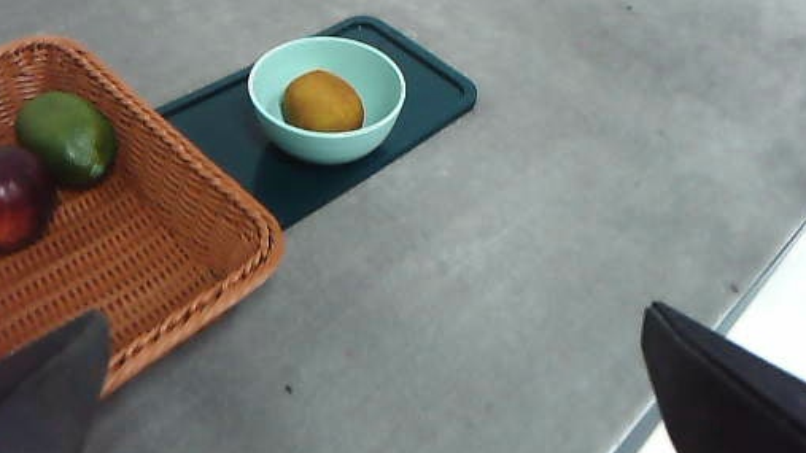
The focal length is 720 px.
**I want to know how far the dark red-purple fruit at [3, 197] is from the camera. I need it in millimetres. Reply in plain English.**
The camera is separated from the dark red-purple fruit at [3, 197] by 446 mm.

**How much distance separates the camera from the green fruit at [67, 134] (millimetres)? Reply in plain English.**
The camera sees the green fruit at [67, 134] at a depth of 489 mm.

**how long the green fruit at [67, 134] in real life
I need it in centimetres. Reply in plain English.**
Lengthwise, the green fruit at [67, 134] comes in at around 7.5 cm.

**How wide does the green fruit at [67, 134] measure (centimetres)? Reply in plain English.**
The real-world width of the green fruit at [67, 134] is close to 5.0 cm.

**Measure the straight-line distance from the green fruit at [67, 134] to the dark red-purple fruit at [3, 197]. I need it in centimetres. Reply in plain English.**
distance from the green fruit at [67, 134] to the dark red-purple fruit at [3, 197] is roughly 6.2 cm

